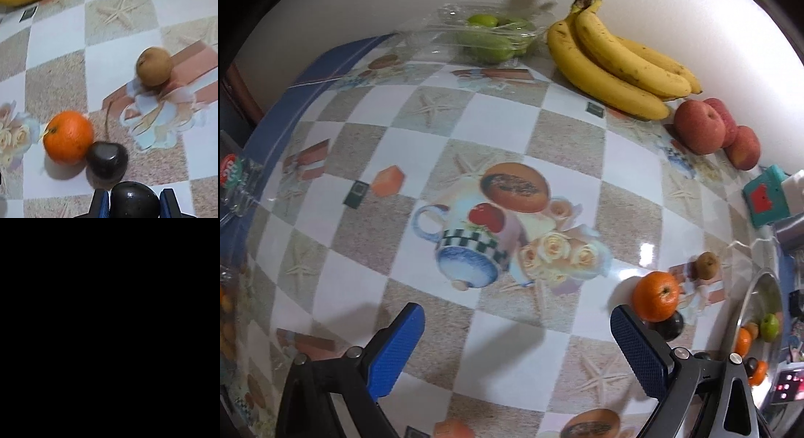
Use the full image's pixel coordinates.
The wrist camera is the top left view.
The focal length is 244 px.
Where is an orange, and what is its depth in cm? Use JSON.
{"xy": [69, 137], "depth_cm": 15.0}
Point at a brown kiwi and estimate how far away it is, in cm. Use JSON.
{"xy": [154, 66], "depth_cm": 15.2}
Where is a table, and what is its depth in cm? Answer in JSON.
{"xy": [69, 28], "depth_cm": 21.3}
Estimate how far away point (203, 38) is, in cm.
16.9
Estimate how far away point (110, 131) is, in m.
0.173
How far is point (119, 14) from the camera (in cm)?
20.0
